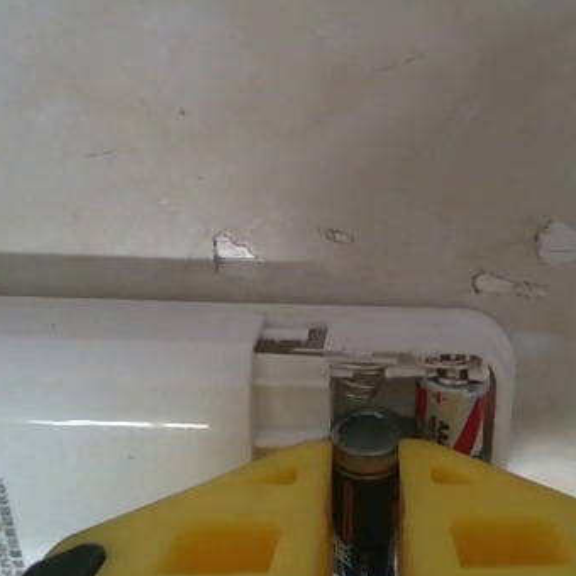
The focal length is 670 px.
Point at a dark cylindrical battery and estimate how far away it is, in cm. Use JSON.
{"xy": [366, 434], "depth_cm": 8.7}
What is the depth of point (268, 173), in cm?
9.5
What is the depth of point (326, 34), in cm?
8.8
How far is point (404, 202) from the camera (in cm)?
9.4
